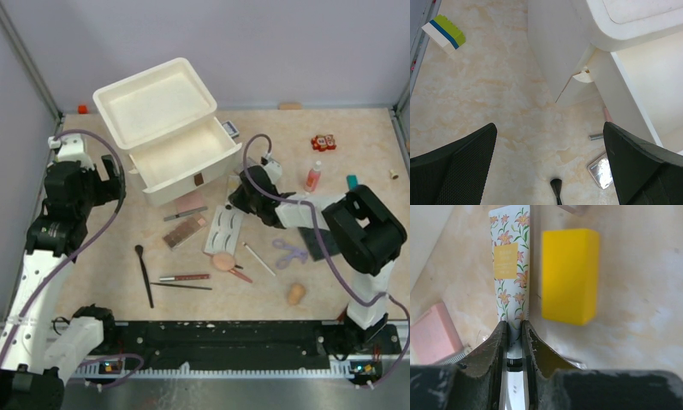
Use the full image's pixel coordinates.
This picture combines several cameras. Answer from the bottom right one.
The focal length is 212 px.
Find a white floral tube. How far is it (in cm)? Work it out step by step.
Position in the image: (512, 260)
Opposite edges: (494, 279), (528, 279)
Apparent size = 528 − 494 = 34 px
Real size ≈ 2.4 cm
Distance = focal length × real size ÷ apparent size = 212 × 2.4 ÷ 34 = 15.0 cm
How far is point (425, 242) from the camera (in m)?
0.199
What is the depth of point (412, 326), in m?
0.241
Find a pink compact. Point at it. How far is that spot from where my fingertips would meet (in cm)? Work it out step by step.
Where the fingertips would meet: at (516, 325), depth ≈ 14.9 cm
Pink compact: at (434, 333), depth ≈ 21.9 cm
Ahead = object depth − fingertip depth = 21.9 − 14.9 = 7.0 cm
Right of the fingertips ≈ -8.6 cm
Down from the fingertips ≈ 1.9 cm
Total distance = √(ahead² + right² + down²) = √(7.0² + (-8.6)² + 1.9²) = 11.3 cm
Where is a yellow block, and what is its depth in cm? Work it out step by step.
Position in the image: (569, 275)
Opposite edges: (569, 323), (571, 229)
Apparent size = √((571 − 569)² + (323 − 229)²) = 94 px
Real size ≈ 4.9 cm
Distance = focal length × real size ÷ apparent size = 212 × 4.9 ÷ 94 = 11.1 cm
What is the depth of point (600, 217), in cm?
12.1
